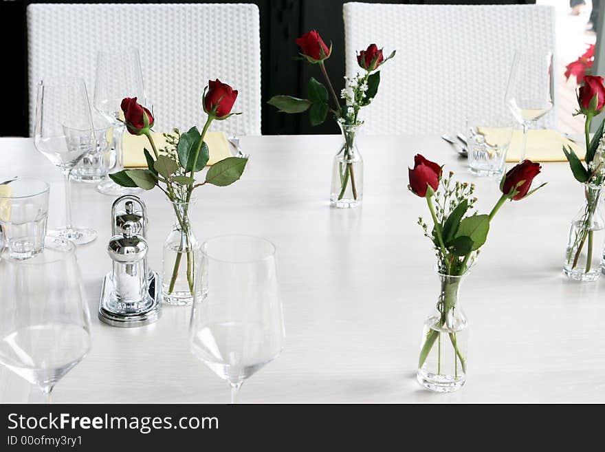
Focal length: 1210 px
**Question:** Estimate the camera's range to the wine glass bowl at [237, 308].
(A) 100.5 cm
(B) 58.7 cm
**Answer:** (A)

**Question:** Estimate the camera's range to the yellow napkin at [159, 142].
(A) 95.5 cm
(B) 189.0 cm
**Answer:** (B)

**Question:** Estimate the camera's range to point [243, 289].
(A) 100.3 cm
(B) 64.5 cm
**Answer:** (A)

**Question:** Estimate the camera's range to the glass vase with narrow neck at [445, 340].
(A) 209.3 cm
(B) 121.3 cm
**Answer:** (B)

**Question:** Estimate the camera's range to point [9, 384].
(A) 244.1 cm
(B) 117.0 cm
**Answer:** (B)

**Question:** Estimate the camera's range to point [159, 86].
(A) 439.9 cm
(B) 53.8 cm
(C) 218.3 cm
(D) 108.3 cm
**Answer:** (C)

